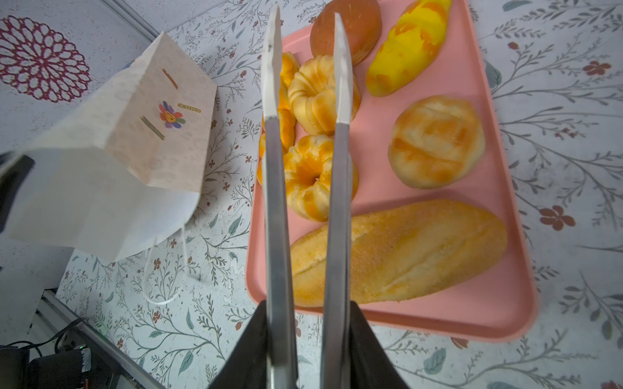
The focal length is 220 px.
Q1. What do the fingertips have to move, sideways, up/down and forward/back, to reach the ribbed golden pastry at (435,151)? Tell me briefly.
A1. 10.6 centimetres to the right, 3.3 centimetres up and 11.0 centimetres forward to get there.

Q2. Tell me how far the end effector's fingertips are from the pink tray at (485,310). Tell me briefly.
A2. roughly 16.3 centimetres

Q3. How far should the hand move laterally to line up with the bag at (150,134)? Tell me briefly.
A3. It's 18.4 centimetres to the left.

Q4. How far must I push the gripper forward so the fingertips line up with the bag at (150,134)? Tell me briefly.
A4. Looks like 19.6 centimetres.

